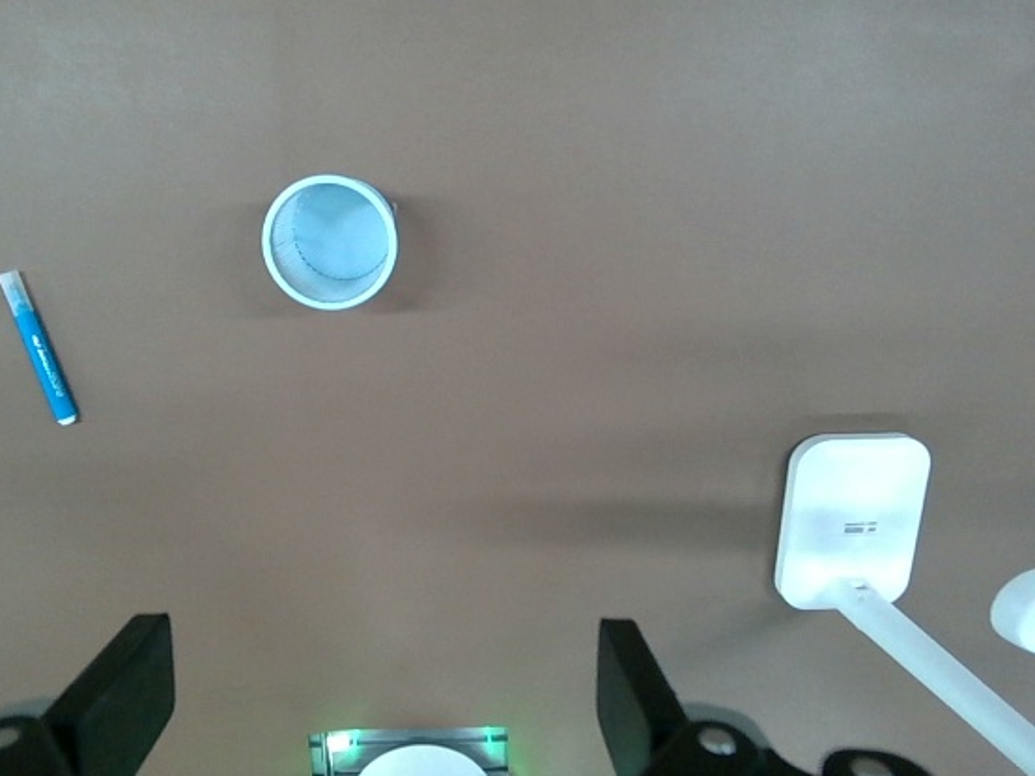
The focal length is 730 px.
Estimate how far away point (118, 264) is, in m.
0.581
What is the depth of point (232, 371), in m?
0.606
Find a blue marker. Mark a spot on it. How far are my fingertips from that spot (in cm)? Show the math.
Where the fingertips would meet: at (394, 636), depth ≈ 16.4 cm
Blue marker: at (28, 322), depth ≈ 58.7 cm
Ahead = object depth - fingertip depth = 58.7 - 16.4 = 42.3 cm
Right of the fingertips ≈ -32.6 cm
Down from the fingertips ≈ -10.1 cm
Straight-line distance = √(ahead² + right² + down²) = √(42.3² + (-32.6)² + (-10.1)²) = 54.4 cm
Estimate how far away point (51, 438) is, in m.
0.620
